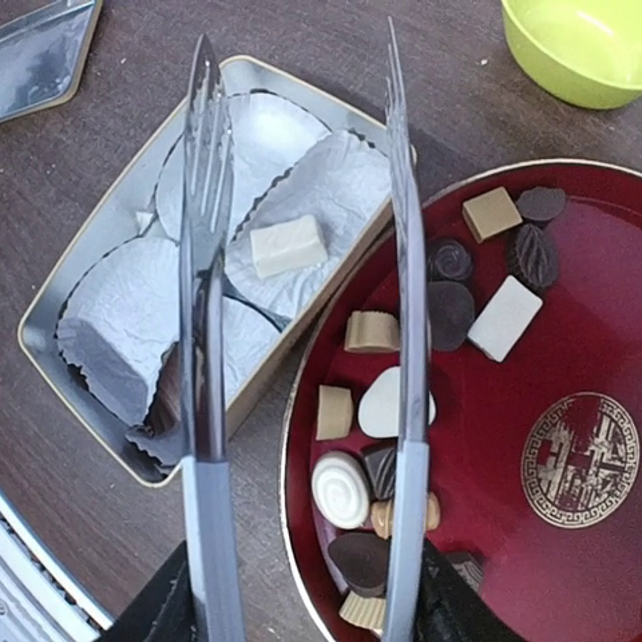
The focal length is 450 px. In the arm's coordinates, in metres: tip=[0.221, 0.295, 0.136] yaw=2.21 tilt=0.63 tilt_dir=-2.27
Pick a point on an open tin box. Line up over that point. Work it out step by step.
Open tin box: pixel (62, 282)
Where the gripper would land: (344, 482)
Error right in the picture ≈ -0.140 m
Error up in the picture ≈ 0.098 m
Picture right, in the arm's axes = (cos(yaw), sin(yaw)) = (cos(2.21), sin(2.21)) = (-0.597, 0.803)
Picture up, in the arm's axes = (-sin(yaw), cos(yaw)) = (-0.803, -0.597)
Move = error right * picture right + error up * picture up = -0.140 * (-0.597, 0.803) + 0.098 * (-0.803, -0.597) = (0.005, -0.171) m
New position = tip + move = (0.221, 0.295) + (0.005, -0.171) = (0.226, 0.124) m
Length of the move = sqrt(0.005^2 + (-0.171)^2) = 0.171 m
Already lined up (within 0.02 m)? 0.171 >= 0.02, so no
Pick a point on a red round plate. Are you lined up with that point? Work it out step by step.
Red round plate: pixel (613, 336)
Where the gripper would land: (344, 482)
Error right in the picture ≈ 0.144 m
Error up in the picture ≈ 0.061 m
Picture right, in the arm's axes = (cos(yaw), sin(yaw)) = (cos(2.21), sin(2.21)) = (-0.597, 0.803)
Picture up, in the arm's axes = (-sin(yaw), cos(yaw)) = (-0.803, -0.597)
Move = error right * picture right + error up * picture up = 0.144 * (-0.597, 0.803) + 0.061 * (-0.803, -0.597) = (-0.135, 0.079) m
New position = tip + move = (0.221, 0.295) + (-0.135, 0.079) = (0.086, 0.374) m
Length of the move = sqrt((-0.135)^2 + 0.079^2) = 0.156 m
Lined up (within 0.02 m)? 0.156 >= 0.02, so no
